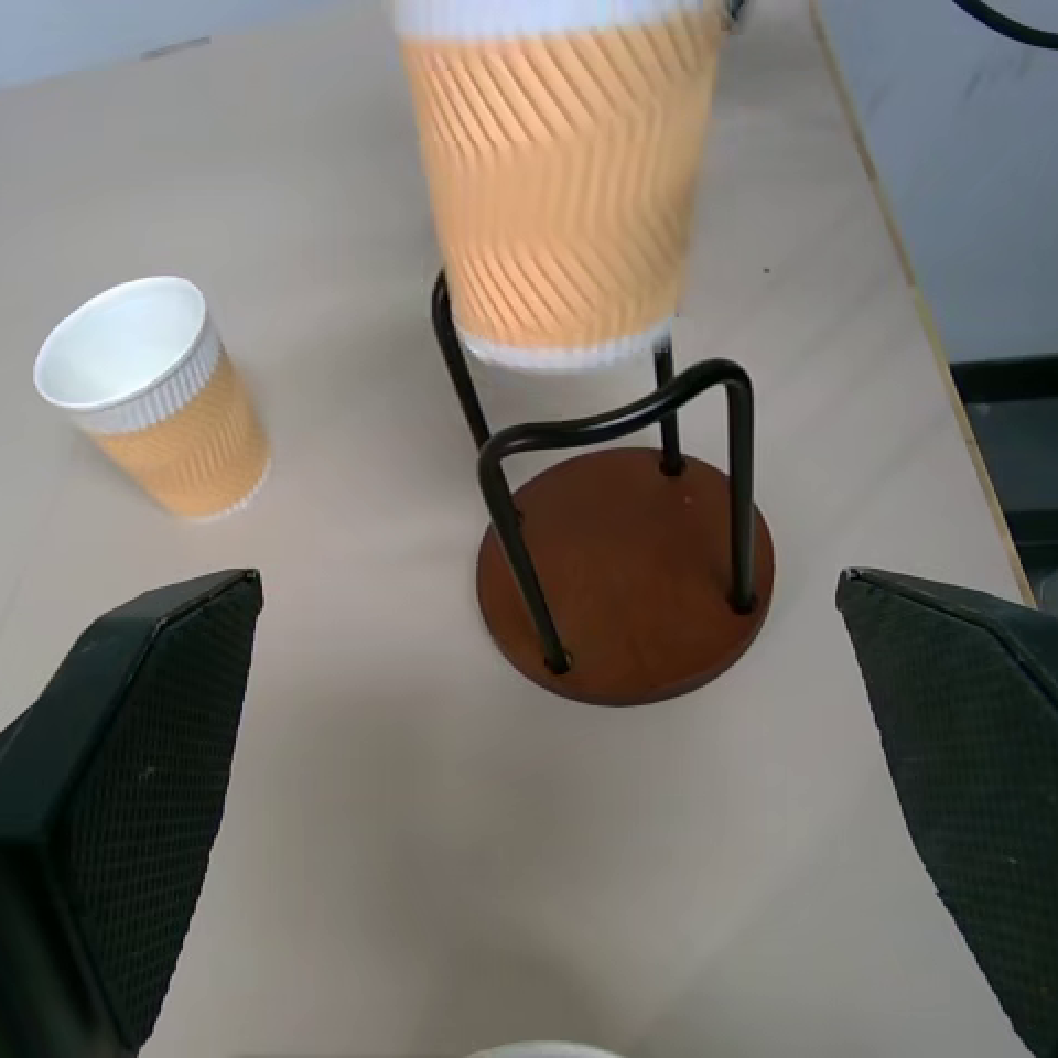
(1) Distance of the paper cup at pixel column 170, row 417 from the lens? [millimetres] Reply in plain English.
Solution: Measured from the camera, the paper cup at pixel column 170, row 417 is 328 millimetres away.
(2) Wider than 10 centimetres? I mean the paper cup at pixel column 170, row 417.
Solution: Nope
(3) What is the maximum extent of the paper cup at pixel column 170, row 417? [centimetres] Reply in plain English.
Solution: Measured end to end, the paper cup at pixel column 170, row 417 is approximately 10 centimetres.
